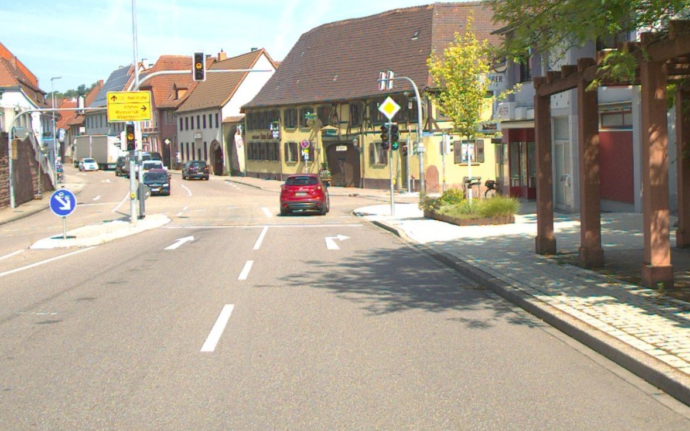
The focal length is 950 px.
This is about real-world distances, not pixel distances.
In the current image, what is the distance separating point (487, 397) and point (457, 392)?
0.68 ft

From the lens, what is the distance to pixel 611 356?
8304 millimetres

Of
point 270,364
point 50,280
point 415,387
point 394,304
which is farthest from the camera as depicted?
point 50,280

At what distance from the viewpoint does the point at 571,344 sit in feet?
29.0

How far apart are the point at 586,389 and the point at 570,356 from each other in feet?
4.22

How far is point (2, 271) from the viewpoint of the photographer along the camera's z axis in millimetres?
16213

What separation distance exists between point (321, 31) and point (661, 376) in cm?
7104

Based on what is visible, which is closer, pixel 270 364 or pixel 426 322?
pixel 270 364

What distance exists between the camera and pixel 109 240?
2352 cm

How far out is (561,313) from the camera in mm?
10068

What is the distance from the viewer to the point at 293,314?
35.0ft

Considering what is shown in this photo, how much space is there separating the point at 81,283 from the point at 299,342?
635cm

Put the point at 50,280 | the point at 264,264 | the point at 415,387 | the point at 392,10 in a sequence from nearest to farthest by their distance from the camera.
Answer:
the point at 415,387 → the point at 50,280 → the point at 264,264 → the point at 392,10

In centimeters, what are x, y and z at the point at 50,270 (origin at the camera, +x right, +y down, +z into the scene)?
(-490, 86, 1593)

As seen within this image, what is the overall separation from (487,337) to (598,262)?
17.7 feet

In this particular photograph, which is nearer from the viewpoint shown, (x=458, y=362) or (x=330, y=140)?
(x=458, y=362)

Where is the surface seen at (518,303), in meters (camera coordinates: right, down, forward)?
(2.14, 1.03, 11.67)

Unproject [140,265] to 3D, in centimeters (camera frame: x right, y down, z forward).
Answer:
(-358, 84, 1675)

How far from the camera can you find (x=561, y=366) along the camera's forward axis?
783 cm

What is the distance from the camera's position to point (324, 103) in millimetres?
71138

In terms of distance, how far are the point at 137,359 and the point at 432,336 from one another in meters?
2.78

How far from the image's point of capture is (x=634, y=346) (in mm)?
8129

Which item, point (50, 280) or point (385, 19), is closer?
point (50, 280)
